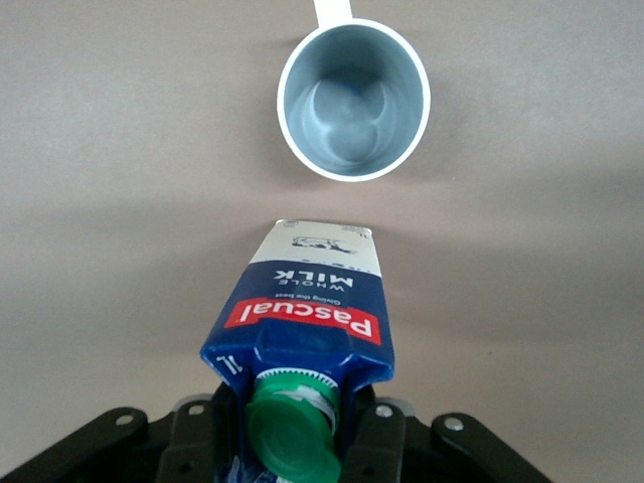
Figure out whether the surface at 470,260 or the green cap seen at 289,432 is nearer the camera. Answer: the green cap seen at 289,432
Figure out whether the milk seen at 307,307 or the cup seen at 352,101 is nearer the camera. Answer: the milk
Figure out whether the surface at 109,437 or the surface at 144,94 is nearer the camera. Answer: the surface at 109,437
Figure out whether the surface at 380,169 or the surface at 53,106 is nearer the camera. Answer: the surface at 380,169
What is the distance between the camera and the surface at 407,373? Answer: 345mm
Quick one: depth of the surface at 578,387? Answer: 339mm
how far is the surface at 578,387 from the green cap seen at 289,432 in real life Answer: 327mm
